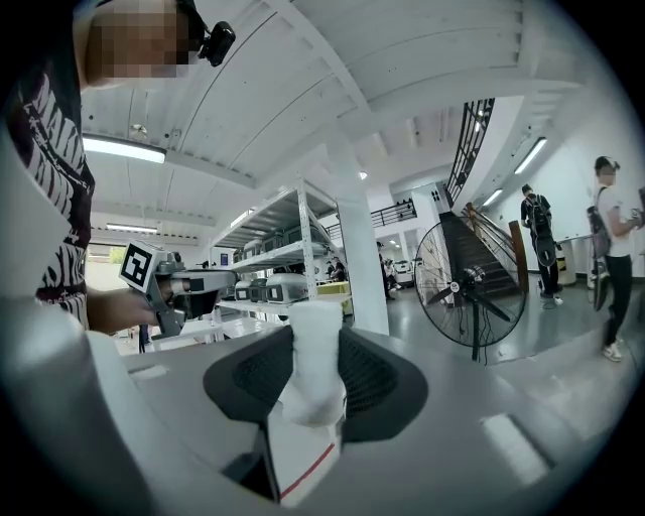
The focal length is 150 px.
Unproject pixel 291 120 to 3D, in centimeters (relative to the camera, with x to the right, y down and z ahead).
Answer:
(-31.2, -145.4, 132.2)

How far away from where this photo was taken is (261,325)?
1.992 meters

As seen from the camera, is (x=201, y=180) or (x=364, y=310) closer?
(x=364, y=310)

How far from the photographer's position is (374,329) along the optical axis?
3.531 feet

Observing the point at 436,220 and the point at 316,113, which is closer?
the point at 316,113

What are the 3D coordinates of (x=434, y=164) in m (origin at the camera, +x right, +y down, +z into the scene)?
(4.370, -3.434, 4.519)

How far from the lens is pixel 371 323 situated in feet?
3.590

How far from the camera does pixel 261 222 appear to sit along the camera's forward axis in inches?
58.12

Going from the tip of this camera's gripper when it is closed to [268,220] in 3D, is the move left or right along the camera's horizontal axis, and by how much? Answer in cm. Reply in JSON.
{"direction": "left", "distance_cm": 51.3}

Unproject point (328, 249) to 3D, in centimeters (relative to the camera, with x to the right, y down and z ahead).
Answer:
(5.2, -3.5, 105.9)

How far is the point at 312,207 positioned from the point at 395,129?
17.832 feet

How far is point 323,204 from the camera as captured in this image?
1.328 m

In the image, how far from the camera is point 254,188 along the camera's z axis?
218.1 cm

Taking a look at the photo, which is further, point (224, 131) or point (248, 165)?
point (248, 165)

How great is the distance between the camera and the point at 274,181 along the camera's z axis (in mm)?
2040

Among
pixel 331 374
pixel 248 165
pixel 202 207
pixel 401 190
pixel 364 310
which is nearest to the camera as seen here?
pixel 331 374

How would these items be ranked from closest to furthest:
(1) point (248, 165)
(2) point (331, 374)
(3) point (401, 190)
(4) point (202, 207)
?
(2) point (331, 374), (1) point (248, 165), (4) point (202, 207), (3) point (401, 190)

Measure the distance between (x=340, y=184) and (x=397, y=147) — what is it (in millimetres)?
5797

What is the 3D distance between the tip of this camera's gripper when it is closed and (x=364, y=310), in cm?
114.9

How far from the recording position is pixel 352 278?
119.9cm

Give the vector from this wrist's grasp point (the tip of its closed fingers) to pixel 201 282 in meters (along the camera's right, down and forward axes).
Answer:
(-0.183, -0.008, 0.097)

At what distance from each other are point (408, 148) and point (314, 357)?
7359 millimetres

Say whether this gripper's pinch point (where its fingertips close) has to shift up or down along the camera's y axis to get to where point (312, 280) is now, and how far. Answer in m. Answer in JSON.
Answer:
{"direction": "down", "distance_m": 0.101}

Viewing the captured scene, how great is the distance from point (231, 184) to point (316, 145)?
1397 millimetres

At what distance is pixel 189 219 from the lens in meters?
2.831

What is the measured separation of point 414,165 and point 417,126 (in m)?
1.569

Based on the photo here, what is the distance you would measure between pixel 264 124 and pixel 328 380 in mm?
2032
